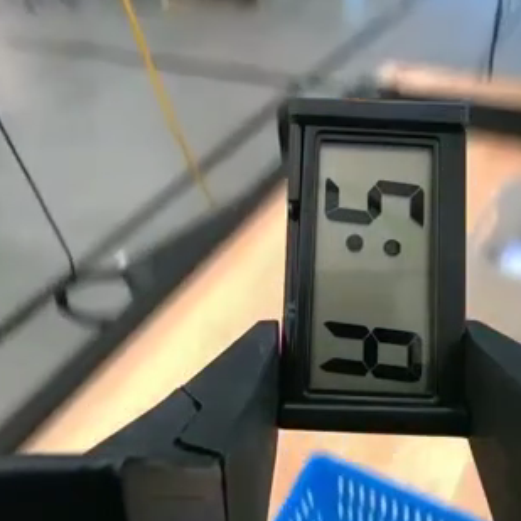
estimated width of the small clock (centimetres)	3.3
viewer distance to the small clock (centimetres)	10.2
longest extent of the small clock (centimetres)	6.0
